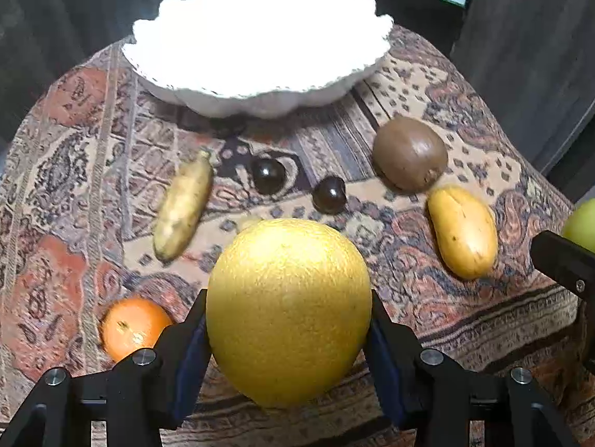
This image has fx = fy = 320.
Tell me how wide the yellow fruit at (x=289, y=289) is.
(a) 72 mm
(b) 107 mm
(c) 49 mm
(c)
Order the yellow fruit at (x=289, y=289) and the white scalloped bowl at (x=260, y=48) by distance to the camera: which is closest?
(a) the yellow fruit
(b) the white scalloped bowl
(a)
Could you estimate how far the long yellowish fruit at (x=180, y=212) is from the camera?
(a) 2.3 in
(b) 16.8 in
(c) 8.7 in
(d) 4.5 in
(c)
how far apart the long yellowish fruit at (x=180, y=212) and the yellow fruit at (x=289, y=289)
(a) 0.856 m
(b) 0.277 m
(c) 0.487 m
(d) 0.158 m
(d)
